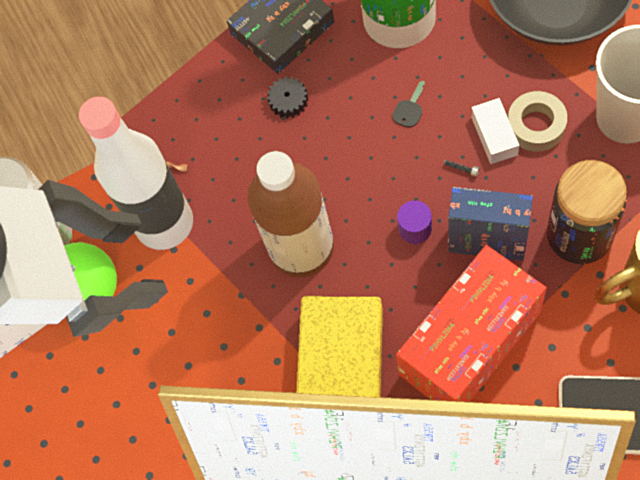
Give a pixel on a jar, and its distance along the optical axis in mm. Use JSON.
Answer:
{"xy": [586, 212], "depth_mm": 977}

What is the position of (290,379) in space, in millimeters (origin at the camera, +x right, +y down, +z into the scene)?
(-28, 130, 1063)

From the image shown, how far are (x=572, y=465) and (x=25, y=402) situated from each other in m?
0.519

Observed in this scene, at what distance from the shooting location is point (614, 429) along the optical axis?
81.3 cm

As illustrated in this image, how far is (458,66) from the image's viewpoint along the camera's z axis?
3.821 ft

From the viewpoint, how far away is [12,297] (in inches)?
27.62

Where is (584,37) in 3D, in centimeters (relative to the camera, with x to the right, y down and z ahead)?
(25.7, -19.7, 110.6)

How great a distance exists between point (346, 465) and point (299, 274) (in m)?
0.233

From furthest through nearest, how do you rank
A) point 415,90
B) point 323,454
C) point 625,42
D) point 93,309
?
point 415,90 > point 625,42 > point 323,454 > point 93,309

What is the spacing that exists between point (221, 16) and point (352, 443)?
1436 mm

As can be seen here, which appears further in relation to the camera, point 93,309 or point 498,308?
point 498,308

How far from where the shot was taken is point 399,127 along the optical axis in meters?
1.146

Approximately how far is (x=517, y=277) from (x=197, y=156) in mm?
358

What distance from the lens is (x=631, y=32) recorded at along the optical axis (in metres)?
1.046

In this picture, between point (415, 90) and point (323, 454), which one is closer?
point (323, 454)

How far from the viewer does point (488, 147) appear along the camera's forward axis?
1.104 metres

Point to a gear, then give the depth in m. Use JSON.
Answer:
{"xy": [287, 97], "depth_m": 1.156}

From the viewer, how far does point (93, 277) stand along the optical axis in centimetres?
105.9

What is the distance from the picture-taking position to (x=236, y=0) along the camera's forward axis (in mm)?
2183
